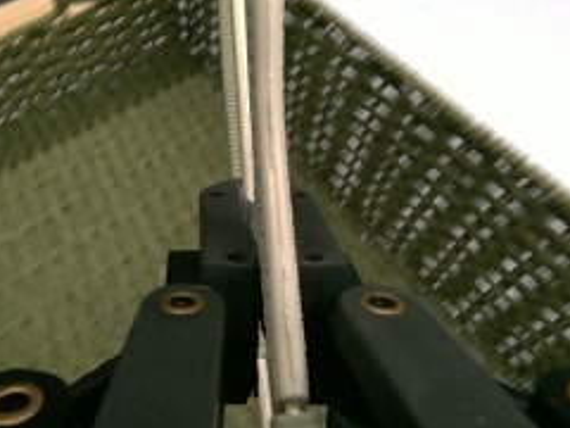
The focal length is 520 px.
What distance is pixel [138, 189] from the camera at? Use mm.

328

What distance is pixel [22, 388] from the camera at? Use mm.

59

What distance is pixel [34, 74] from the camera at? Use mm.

330

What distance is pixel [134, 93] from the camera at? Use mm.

369

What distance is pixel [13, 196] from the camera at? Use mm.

313

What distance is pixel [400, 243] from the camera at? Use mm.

307

